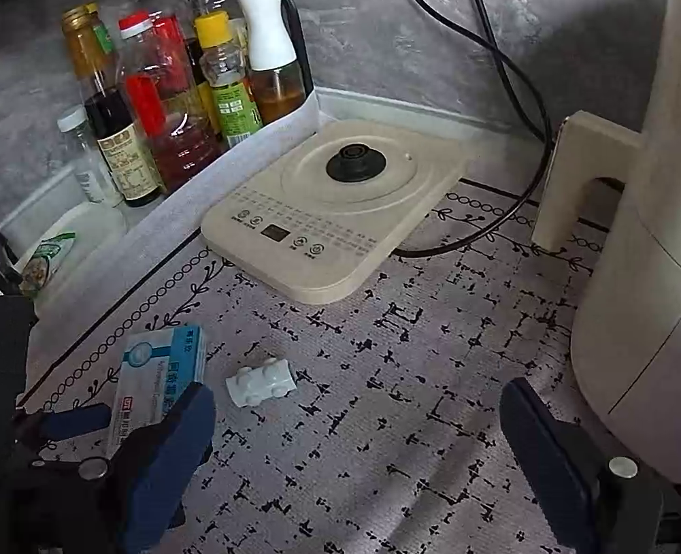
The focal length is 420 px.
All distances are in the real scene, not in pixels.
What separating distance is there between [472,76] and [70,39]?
0.411 meters

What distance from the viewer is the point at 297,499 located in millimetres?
220

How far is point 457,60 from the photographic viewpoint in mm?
345

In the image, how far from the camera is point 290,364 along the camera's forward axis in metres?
0.286

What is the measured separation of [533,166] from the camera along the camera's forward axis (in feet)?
1.152

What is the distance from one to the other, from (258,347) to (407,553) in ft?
0.577

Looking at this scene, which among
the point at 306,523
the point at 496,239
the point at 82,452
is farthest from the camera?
the point at 496,239

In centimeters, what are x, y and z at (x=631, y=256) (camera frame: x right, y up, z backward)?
(13.0, 0.8, -15.4)

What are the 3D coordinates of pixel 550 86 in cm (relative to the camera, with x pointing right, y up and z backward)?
(18.0, 16.5, -30.2)

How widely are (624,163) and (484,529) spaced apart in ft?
0.735

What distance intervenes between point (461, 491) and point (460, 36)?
1.188ft

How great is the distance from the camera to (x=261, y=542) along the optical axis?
0.666ft

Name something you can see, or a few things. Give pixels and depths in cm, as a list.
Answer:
- blister pack [260, 382]: 25.2 cm
- box [158, 375]: 26.5 cm

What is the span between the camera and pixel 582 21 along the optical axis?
242 millimetres

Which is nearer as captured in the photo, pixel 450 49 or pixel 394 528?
pixel 394 528

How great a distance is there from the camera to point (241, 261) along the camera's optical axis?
0.329 meters

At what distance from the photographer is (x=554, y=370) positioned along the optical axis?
245 mm

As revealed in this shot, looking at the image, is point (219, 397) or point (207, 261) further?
point (207, 261)
